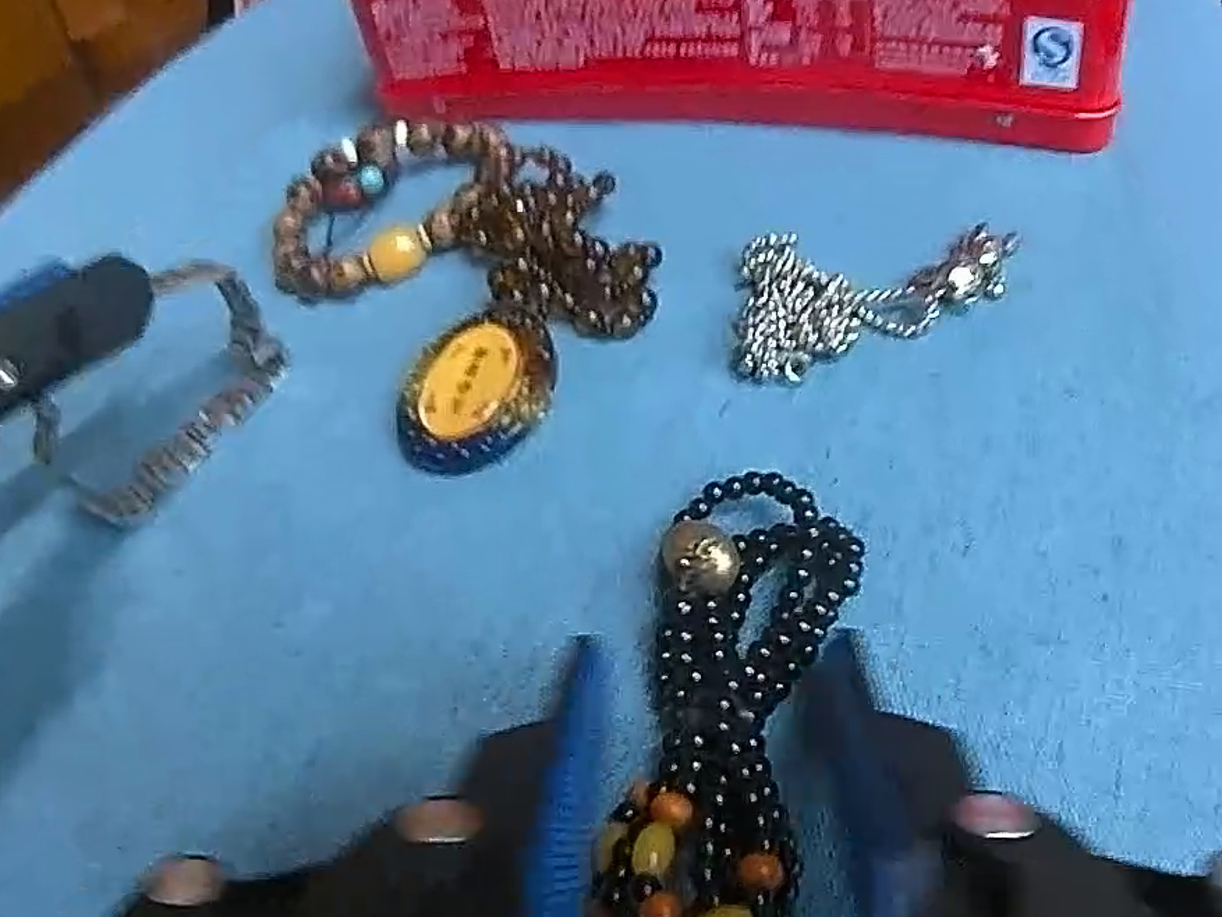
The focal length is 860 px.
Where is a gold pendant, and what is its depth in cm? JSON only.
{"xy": [475, 390], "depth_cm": 16.5}
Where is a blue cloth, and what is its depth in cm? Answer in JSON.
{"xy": [1133, 498], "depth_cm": 14.0}
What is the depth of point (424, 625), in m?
0.140
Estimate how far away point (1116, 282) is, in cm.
17.9
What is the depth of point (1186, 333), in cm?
16.6
